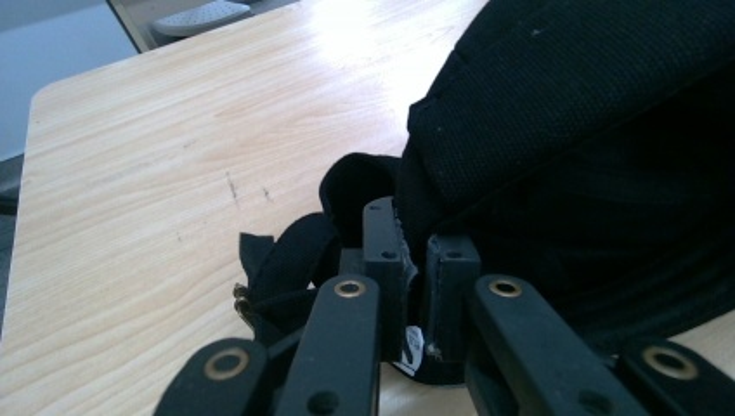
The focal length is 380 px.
1. The surface at (529, 158) or the surface at (262, 189): which one is nearer the camera? Format: JSON
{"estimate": "surface at (529, 158)"}
2. How far apart are the surface at (137, 99) and the surface at (210, 196) in real space, point to point in cm? No need to be exact. Format: JSON
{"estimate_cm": 18}
3. Is the surface at (137, 99) more than 90cm from where the picture was taken? Format: JSON
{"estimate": false}
4. If I'm looking through this camera, how far away is the surface at (689, 305) in cm? No need to be exact. Format: JSON
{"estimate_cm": 13}
5. Say the depth of the surface at (210, 196). (in cm) No need to be exact. Format: JSON
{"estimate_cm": 27}
6. does the surface at (200, 144) exceed 60cm in distance from the camera
Format: JSON
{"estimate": false}
7. What is the distance between the camera and the surface at (366, 130) in cm? No need to be exact. Format: JSON
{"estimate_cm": 30}
